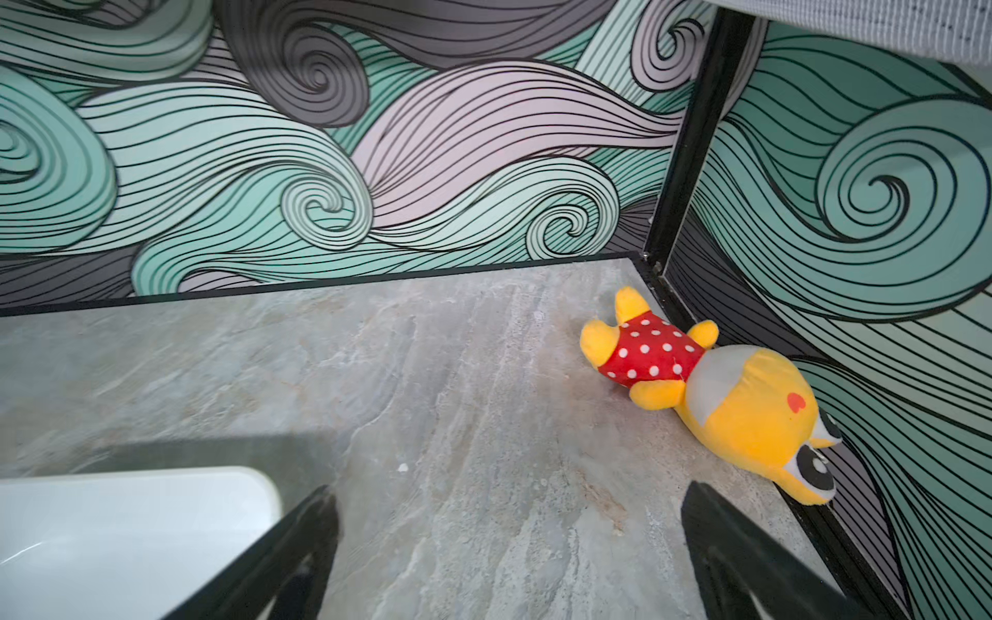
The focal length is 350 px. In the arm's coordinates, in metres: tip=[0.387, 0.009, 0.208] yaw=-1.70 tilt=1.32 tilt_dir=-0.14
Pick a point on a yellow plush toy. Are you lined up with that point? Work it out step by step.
Yellow plush toy: pixel (724, 396)
Where the gripper would land, going straight down: below the picture
Offset right in the picture: about 0.179 m
Offset up in the picture: about 0.128 m
Picture right, in the arm's axes = (cos(yaw), sin(yaw)) = (cos(-1.70), sin(-1.70)) = (-0.129, -0.992)
Picture up, in the arm's axes = (-sin(yaw), cos(yaw)) = (0.992, -0.129)
Move = offset right * picture right + offset up * picture up = 0.179 * (-0.129, -0.992) + 0.128 * (0.992, -0.129) = (0.104, -0.194) m
Target = tip + move = (0.387, 0.009) + (0.104, -0.194) = (0.491, -0.185) m
Length of the move = sqrt(0.104^2 + (-0.194)^2) = 0.220 m
Lined up (within 0.02 m)? 0.220 >= 0.02, so no
